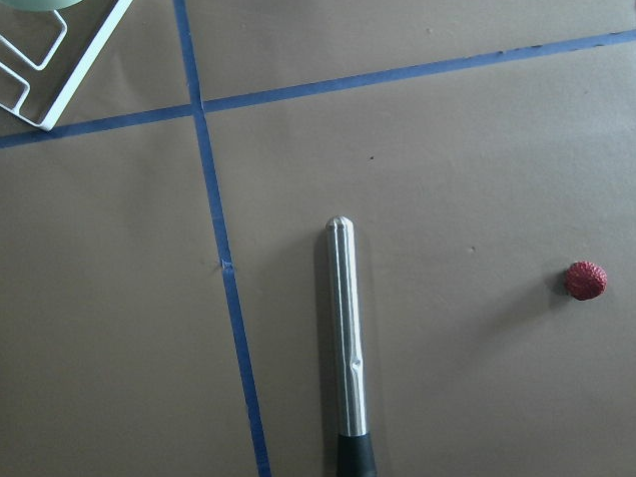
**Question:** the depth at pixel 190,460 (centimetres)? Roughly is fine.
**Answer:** Approximately 38 cm.

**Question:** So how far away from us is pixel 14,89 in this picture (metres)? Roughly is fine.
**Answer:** Approximately 0.38 m.

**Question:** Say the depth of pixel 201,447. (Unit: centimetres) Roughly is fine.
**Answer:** Approximately 38 cm.

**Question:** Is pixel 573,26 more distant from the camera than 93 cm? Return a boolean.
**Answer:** False

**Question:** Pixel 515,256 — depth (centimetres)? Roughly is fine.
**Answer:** Approximately 40 cm.

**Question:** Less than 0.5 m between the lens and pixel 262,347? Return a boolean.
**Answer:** True

